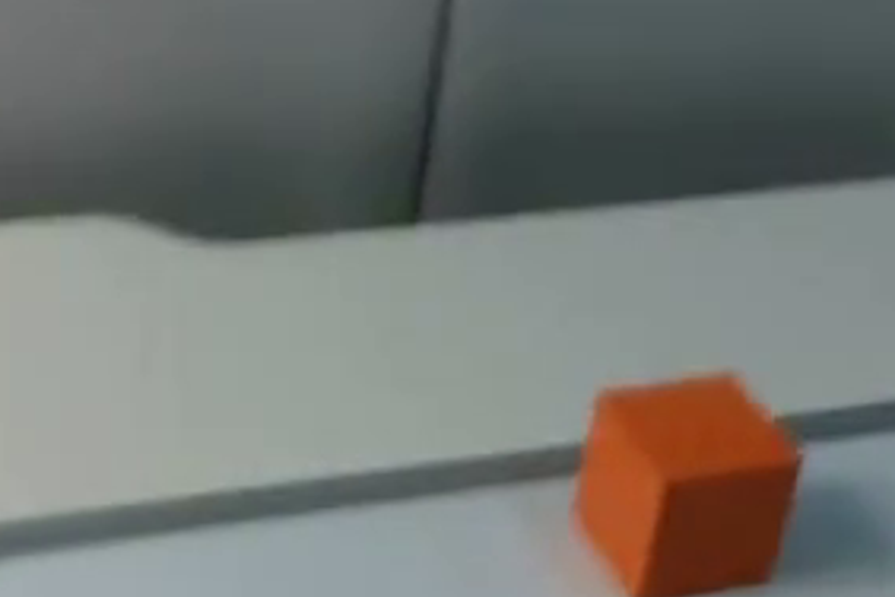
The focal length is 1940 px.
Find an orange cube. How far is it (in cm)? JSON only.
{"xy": [693, 490], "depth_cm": 59.6}
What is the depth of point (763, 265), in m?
0.795
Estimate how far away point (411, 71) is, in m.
0.828
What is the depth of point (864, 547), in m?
0.655
